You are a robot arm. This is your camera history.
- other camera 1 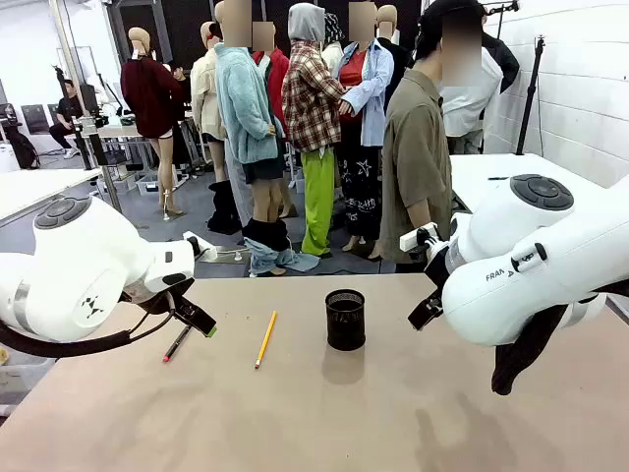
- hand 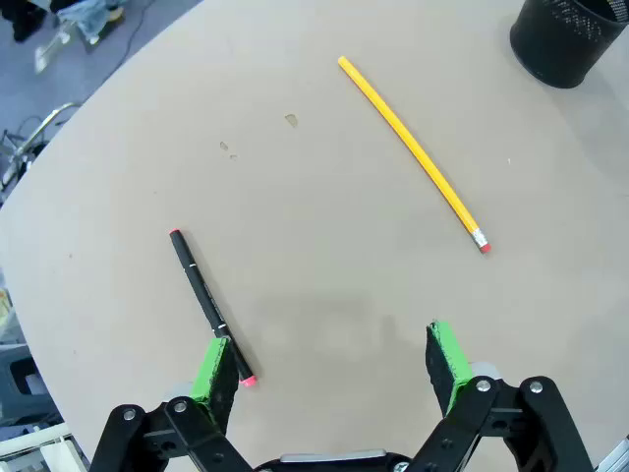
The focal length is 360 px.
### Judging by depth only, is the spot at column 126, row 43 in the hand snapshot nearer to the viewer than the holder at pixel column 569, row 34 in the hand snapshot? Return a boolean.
False

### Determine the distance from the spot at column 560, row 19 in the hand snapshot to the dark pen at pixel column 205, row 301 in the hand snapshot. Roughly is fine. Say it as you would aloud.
Thirty-three centimetres

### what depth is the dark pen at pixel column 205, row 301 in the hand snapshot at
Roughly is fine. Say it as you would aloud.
Twenty-six centimetres

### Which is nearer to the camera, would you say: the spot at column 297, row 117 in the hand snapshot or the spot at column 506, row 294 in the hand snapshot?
The spot at column 506, row 294 in the hand snapshot

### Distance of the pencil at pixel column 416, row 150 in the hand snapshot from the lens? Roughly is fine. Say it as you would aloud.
Twenty-five centimetres

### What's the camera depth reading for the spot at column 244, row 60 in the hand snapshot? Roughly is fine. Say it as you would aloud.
Twenty-eight centimetres

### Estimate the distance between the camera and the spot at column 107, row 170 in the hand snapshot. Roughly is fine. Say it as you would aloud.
Twenty-nine centimetres

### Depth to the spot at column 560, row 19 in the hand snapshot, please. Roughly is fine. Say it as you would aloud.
Seventeen centimetres

